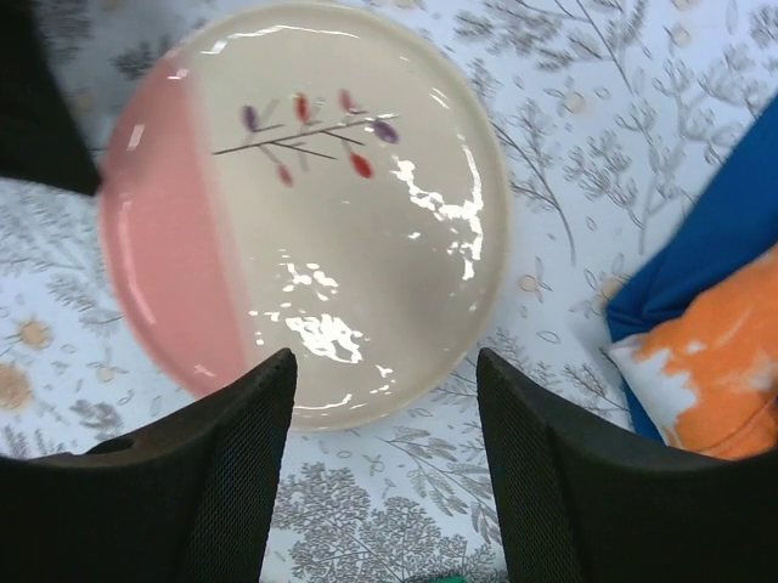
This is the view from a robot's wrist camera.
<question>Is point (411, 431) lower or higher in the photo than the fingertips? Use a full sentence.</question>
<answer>In the photo, point (411, 431) appears lower than the fingertips.</answer>
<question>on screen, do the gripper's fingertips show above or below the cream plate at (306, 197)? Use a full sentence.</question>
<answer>In the picture, the gripper's fingertips are below the cream plate at (306, 197).</answer>
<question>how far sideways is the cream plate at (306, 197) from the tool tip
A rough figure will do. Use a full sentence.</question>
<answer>The lateral move that lines the hand up with the cream plate is 42 millimetres to the left.</answer>
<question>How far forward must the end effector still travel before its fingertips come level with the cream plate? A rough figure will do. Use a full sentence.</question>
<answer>Ignoring sideways offset, the cream plate is ahead of the fingertips along the gripper's axis by 117 millimetres.</answer>
